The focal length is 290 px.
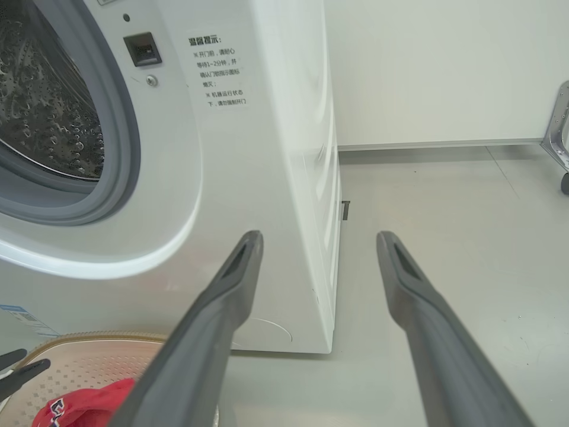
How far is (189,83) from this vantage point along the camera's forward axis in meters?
0.20

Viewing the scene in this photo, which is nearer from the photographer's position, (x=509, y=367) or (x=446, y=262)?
(x=509, y=367)

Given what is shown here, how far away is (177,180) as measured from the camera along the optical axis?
279 mm

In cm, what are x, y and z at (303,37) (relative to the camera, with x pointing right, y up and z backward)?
(1.8, 17.3, -28.5)

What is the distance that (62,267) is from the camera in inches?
15.89

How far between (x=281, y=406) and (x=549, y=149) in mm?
861

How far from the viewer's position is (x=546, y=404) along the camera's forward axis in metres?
0.35

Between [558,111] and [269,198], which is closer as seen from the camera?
[269,198]

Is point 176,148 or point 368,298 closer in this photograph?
point 176,148

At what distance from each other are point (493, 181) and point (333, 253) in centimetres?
54.1

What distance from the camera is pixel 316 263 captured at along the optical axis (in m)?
0.33

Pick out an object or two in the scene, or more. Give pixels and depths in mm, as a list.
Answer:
- drum [18, 89]: 489 mm

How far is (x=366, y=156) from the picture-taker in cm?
93.6

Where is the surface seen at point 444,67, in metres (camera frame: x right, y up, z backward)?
(0.377, 0.345, -0.654)

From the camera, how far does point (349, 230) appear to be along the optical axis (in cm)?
68.3

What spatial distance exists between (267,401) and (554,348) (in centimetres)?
43.9

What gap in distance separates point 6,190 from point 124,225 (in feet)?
0.53

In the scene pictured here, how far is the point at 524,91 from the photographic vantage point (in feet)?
2.12
